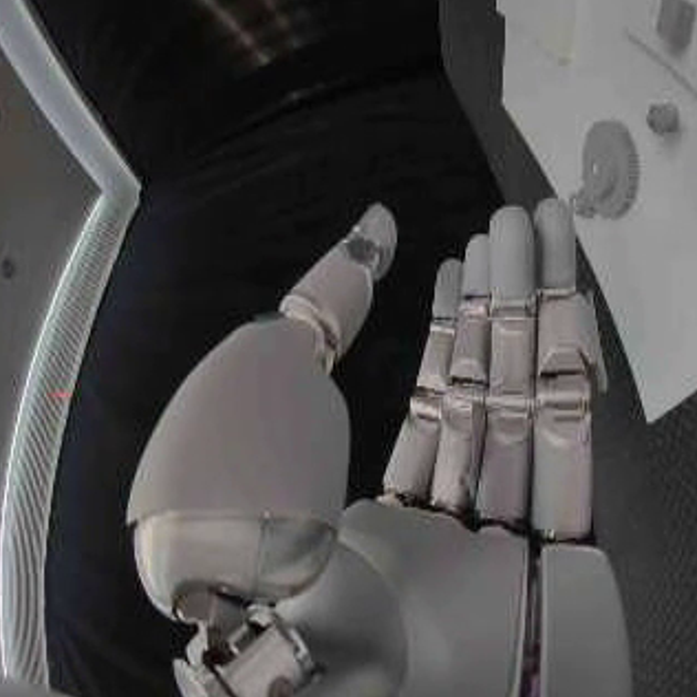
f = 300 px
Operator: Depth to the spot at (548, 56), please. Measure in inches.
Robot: The depth is 6.7 in.
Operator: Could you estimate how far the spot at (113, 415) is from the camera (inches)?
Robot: The depth is 33.6 in.
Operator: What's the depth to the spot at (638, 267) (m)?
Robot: That's 0.137 m.
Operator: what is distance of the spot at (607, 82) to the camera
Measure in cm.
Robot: About 12.2 cm.
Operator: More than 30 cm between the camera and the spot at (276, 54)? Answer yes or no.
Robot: Yes.
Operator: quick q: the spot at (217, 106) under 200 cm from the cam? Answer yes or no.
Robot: Yes.
